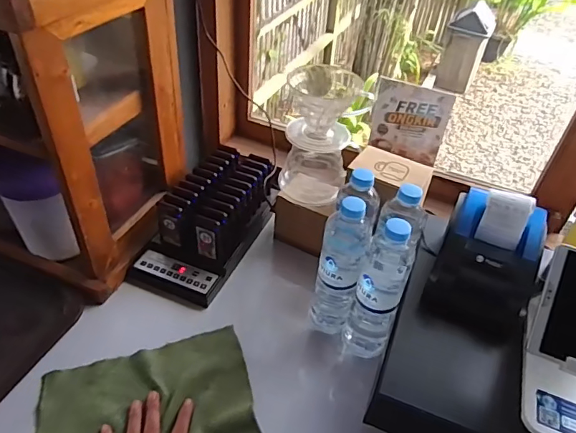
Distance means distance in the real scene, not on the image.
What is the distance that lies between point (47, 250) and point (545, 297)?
2.290 feet

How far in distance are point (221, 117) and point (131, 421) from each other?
1.940 ft

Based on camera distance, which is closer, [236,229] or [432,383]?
[432,383]

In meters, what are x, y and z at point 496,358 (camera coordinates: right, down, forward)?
(0.266, 0.181, 0.584)

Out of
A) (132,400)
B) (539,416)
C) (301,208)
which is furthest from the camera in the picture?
(301,208)

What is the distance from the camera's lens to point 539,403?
0.538 metres

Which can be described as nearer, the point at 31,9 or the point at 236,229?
the point at 31,9

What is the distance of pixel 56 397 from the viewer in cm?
60.1

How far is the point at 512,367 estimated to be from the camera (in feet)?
1.881

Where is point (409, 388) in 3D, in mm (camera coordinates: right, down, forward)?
(165, 234, 622)

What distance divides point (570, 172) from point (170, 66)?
2.232 feet

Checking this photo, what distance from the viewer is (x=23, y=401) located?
585mm

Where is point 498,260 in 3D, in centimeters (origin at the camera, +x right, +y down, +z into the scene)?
(28.3, 5.9, 61.4)

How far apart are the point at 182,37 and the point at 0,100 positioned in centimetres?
29.2

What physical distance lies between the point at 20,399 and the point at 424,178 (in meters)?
0.637

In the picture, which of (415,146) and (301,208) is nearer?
(301,208)

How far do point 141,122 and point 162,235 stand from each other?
22.6 centimetres

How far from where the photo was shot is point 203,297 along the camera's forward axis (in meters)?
0.730

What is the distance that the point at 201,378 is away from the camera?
0.632 m

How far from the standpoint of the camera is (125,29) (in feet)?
2.957

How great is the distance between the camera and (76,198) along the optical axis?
62.1cm

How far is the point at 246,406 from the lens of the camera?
0.604 meters

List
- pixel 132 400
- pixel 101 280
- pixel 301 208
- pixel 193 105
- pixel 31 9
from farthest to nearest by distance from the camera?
pixel 193 105 > pixel 301 208 > pixel 101 280 > pixel 132 400 > pixel 31 9
